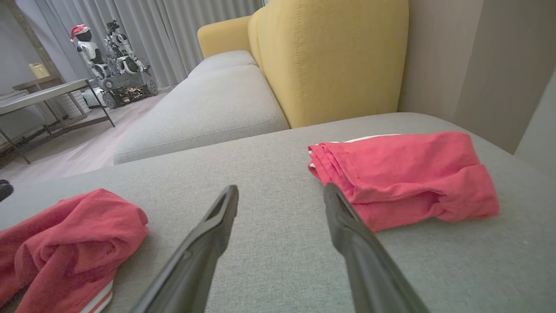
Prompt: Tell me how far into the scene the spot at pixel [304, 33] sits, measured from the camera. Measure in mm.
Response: 486

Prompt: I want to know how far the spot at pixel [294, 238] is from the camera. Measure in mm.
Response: 230

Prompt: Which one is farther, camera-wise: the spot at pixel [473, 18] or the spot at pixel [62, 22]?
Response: spot at pixel [62, 22]

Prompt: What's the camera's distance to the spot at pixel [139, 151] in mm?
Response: 629

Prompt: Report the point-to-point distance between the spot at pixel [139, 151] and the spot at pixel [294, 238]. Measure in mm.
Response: 602

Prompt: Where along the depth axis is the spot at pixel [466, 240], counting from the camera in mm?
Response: 200

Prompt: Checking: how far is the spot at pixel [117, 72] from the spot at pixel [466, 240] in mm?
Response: 3862

